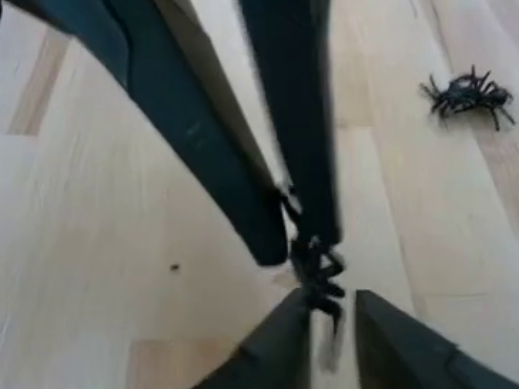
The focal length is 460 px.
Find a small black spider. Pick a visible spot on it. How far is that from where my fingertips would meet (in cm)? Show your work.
Where the fingertips would meet: pixel (334, 310), depth ≈ 11.0 cm
Small black spider: pixel (474, 91), depth ≈ 21.1 cm
Forward = object depth − fingertip depth = 21.1 − 11.0 = 10.1 cm
Right of the fingertips ≈ 7.3 cm
Down from the fingertips ≈ -8.2 cm
Total distance = √(forward² + right² + down²) = √(10.1² + 7.3² + (-8.2)²) = 14.9 cm
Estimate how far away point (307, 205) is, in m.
0.074
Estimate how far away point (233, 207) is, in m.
0.075
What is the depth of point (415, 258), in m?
0.157
